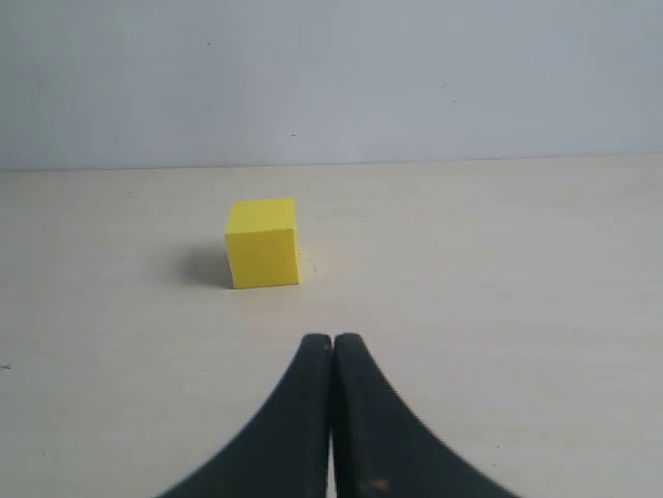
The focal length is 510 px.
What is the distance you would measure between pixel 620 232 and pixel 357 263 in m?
0.244

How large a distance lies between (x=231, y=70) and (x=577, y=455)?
0.522 meters

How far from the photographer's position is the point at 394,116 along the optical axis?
62.8cm

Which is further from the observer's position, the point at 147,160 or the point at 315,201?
the point at 147,160

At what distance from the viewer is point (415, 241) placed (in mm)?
485

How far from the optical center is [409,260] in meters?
0.456

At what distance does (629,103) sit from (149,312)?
0.574 meters

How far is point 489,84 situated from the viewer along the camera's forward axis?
602 millimetres

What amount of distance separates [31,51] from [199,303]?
420 mm

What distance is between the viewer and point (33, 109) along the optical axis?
656mm

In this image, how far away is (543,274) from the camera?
0.426 m

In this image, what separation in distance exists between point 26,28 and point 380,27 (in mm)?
416

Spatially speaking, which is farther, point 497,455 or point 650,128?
point 650,128

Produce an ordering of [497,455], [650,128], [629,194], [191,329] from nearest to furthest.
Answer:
[497,455], [191,329], [629,194], [650,128]

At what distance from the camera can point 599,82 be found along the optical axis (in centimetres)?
59.6

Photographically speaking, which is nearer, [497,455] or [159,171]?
[497,455]

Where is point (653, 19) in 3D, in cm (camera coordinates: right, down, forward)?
(35.1, -22.7, 55.9)

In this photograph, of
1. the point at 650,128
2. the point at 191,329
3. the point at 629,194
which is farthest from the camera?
the point at 650,128

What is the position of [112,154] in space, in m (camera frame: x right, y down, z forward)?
(-0.288, -0.098, 0.679)

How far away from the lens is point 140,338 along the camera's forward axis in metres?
0.391

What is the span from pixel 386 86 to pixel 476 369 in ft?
1.236

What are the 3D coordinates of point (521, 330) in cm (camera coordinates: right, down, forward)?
(13.8, 7.3, 37.0)

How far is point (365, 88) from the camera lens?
613 millimetres
